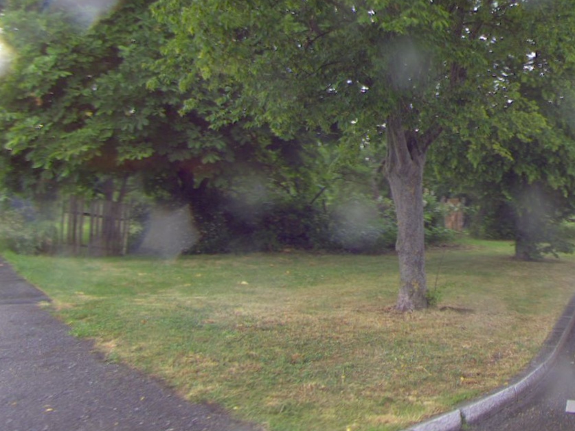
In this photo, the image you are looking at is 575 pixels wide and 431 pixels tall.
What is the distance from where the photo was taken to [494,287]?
30.8 feet

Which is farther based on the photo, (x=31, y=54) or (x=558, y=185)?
(x=558, y=185)

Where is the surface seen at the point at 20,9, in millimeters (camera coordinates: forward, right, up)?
(13484, -4752, 3648)

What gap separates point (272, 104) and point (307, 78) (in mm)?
569

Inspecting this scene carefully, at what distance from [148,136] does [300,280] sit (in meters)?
5.31

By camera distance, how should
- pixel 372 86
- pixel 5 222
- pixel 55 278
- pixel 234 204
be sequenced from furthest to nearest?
pixel 234 204, pixel 5 222, pixel 55 278, pixel 372 86

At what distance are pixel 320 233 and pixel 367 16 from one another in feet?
39.3

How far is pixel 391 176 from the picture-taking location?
27.0 feet

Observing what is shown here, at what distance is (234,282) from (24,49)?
22.1ft

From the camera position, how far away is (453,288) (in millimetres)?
8998

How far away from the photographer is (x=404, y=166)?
811 centimetres

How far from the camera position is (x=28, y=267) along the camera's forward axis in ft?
32.4

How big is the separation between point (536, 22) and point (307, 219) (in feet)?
40.6

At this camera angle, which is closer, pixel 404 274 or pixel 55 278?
pixel 404 274

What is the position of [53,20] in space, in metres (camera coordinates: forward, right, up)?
(13.33, -4.15, 3.43)

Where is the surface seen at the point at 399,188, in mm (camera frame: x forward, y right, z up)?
(8189, 1366, 316)

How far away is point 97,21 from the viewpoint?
13.5m

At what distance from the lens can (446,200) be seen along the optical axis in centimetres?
2170

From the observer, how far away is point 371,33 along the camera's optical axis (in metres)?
5.67

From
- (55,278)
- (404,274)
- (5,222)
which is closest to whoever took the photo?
(404,274)

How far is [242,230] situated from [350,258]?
3793mm

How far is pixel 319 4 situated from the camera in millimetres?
6226

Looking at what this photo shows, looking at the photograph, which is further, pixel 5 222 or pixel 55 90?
pixel 5 222
